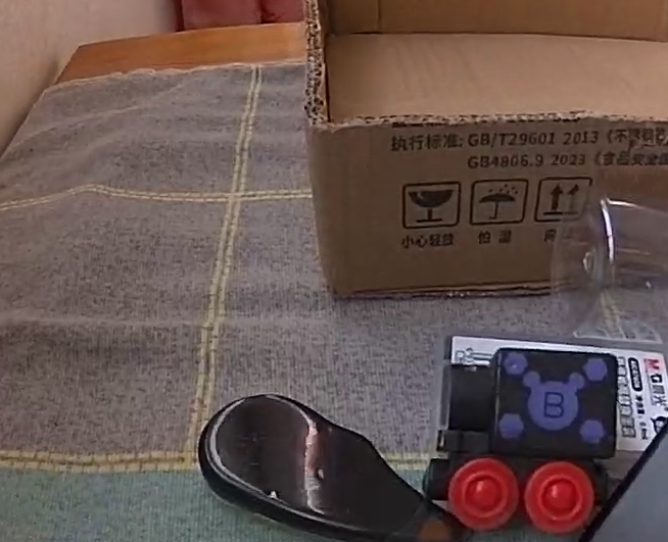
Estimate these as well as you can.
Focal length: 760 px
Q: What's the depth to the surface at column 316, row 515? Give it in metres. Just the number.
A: 0.207
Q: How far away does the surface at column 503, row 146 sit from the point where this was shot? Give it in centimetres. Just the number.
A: 24.9
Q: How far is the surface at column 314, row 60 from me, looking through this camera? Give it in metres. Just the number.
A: 0.284
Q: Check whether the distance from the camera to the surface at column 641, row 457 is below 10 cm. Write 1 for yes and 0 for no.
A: 0
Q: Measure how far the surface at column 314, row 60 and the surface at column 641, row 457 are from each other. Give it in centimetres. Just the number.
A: 18.3
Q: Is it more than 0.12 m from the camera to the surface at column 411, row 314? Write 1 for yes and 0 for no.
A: 1
